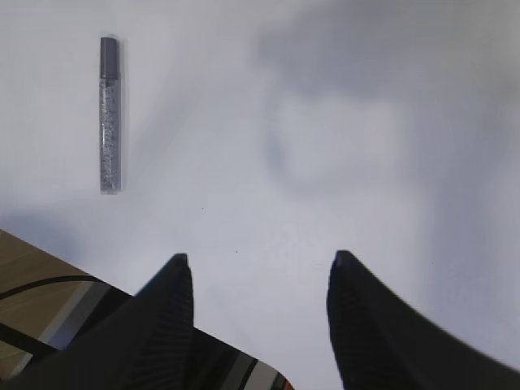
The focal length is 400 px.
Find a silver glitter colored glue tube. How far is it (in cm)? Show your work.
Pixel: (109, 65)
Opposite edges: (109, 37), (109, 193)
Apparent span = 193 - 37 = 156 px
Real span ≈ 13.1 cm
Depth = focal length × real span / apparent span = 400 × 13.1 / 156 = 33.6 cm
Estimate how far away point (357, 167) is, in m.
0.318
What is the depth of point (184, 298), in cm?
10.6
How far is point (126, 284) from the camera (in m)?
0.369
